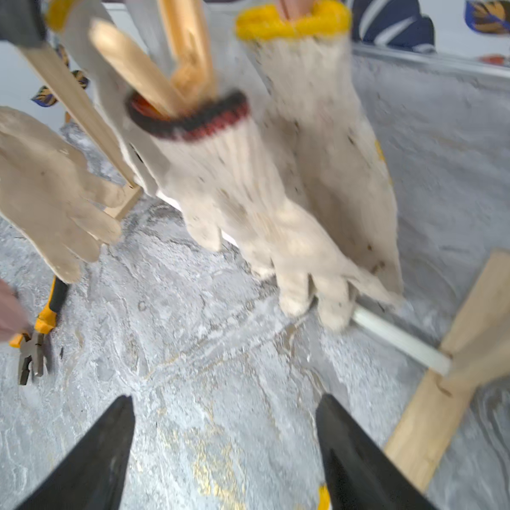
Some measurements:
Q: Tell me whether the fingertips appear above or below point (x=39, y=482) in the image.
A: The fingertips appear above point (x=39, y=482) in the image.
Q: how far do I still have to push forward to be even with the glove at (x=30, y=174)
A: Still 22.4 cm.
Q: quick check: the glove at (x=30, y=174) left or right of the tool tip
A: For the glove at (x=30, y=174), it's left.
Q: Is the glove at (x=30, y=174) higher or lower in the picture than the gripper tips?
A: In the picture, the glove at (x=30, y=174) appears higher than the gripper tips.
